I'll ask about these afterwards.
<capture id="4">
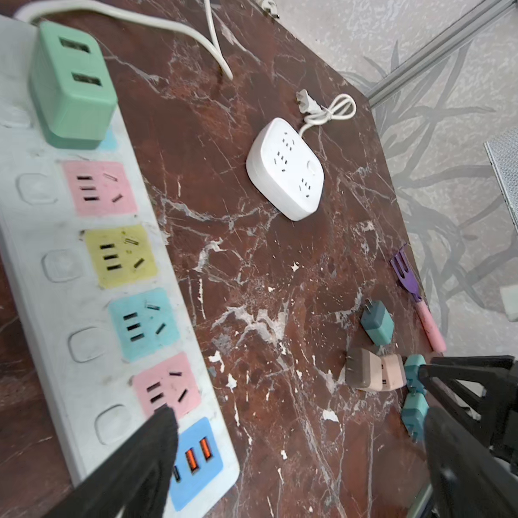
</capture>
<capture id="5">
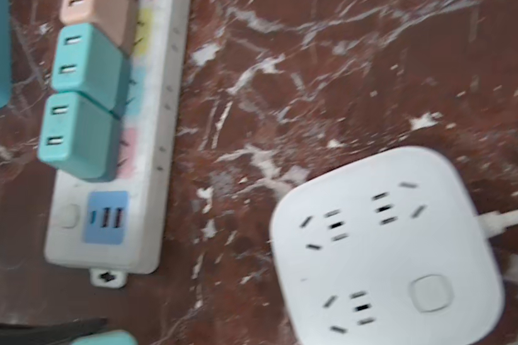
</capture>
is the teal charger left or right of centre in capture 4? Right
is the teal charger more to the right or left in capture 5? Left
